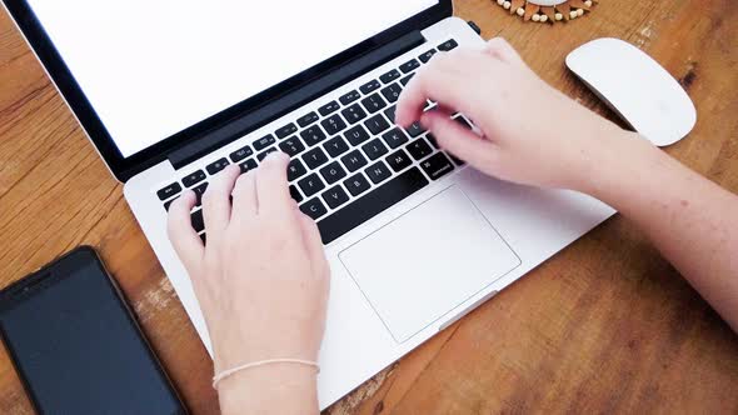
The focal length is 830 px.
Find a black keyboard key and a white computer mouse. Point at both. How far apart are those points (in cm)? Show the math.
Black keyboard key: pixel (370, 205), depth ~ 62.8 cm
White computer mouse: pixel (636, 89), depth ~ 66.7 cm
Gap in the image plane ~ 23.3 cm
Depth gap = 66.7 - 62.8 = 3.9 cm
Distance = sqrt(gap in the image plane**2 + depth gap**2) = sqrt(23.3**2 + 3.9**2) = 23.6 cm
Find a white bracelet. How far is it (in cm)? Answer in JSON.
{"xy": [262, 364], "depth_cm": 53.6}
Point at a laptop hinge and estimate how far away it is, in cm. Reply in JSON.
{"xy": [293, 99], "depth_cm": 66.4}
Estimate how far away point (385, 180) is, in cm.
63.7
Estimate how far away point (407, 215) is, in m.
0.62
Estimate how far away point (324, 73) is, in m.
0.67
